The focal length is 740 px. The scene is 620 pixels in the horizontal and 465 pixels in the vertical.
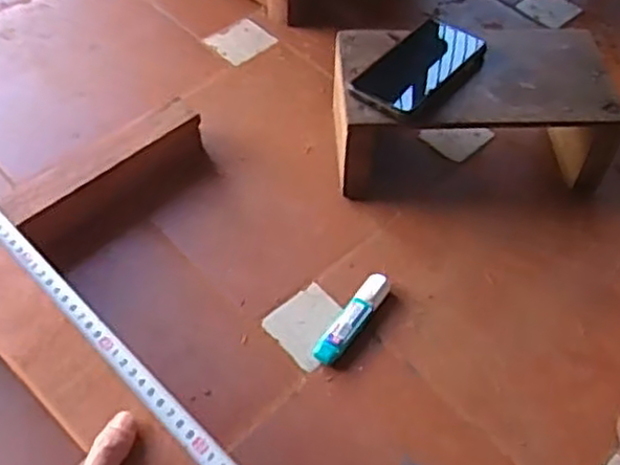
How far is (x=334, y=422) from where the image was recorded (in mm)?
652

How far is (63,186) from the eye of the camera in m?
0.741

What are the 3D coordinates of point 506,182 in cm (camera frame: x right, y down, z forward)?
(22.2, -5.6, 82.5)

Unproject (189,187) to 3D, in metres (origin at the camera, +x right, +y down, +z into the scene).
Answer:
(-0.131, -0.049, 0.806)

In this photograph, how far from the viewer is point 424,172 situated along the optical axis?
834 millimetres

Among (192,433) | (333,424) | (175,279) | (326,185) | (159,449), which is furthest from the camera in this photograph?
(326,185)

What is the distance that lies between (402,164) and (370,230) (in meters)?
0.102

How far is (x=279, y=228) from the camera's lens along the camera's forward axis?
782mm

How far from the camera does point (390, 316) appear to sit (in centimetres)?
72.3

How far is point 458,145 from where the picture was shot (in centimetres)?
86.2

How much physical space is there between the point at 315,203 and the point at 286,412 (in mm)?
237

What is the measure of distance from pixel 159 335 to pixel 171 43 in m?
0.438

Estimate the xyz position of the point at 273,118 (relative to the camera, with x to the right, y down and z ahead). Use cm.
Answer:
(-4.3, -13.7, 88.2)

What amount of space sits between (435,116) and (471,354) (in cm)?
23.1

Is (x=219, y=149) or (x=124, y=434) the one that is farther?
(x=219, y=149)

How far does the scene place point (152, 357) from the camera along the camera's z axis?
2.226ft

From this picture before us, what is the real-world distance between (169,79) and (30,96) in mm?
169

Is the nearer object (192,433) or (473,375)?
(192,433)

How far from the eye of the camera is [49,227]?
726mm

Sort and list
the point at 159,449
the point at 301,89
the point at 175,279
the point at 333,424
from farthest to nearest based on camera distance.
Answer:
1. the point at 301,89
2. the point at 175,279
3. the point at 333,424
4. the point at 159,449

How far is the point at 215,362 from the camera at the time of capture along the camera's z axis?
684 millimetres

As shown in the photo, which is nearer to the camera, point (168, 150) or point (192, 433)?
point (192, 433)

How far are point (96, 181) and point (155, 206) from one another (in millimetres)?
71
